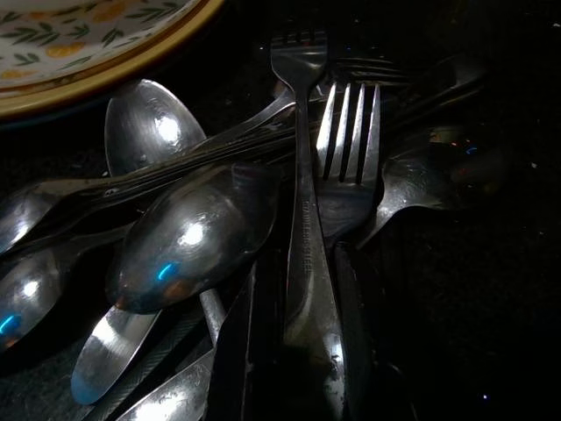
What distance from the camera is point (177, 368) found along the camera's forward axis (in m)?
0.11

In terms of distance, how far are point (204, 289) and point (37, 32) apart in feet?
0.50

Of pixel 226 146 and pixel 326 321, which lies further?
pixel 226 146

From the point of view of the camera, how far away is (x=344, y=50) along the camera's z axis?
0.16 meters

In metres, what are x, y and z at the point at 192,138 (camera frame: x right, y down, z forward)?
(-0.036, -0.026, 0.142)

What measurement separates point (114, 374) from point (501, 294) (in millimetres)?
129

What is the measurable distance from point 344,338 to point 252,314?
25 mm

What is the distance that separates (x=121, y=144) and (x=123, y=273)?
57mm

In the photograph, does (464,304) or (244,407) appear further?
(464,304)

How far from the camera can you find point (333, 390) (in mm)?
82

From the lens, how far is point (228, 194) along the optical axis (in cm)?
11.5

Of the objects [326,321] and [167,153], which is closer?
[326,321]

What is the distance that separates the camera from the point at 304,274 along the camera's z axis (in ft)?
0.33

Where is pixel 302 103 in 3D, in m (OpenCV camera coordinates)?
(0.008, -0.038, 0.134)

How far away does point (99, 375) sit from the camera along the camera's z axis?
0.11m

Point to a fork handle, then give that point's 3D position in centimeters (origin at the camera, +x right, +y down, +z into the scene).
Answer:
(306, 289), at (0.7, 2.4, 9.7)

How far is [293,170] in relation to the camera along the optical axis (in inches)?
4.92

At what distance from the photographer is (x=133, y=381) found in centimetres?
10.6
